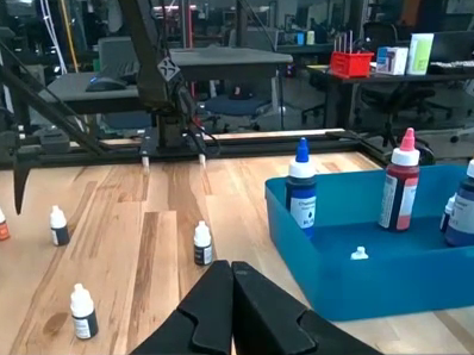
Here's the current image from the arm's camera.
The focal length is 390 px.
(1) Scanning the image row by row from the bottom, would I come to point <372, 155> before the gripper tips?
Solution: no
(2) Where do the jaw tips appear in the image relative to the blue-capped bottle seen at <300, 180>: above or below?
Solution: below
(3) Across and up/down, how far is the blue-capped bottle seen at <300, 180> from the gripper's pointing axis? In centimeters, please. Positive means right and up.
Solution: [10.6, -6.1]
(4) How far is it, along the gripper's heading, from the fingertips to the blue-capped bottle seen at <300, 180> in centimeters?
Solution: 30.7
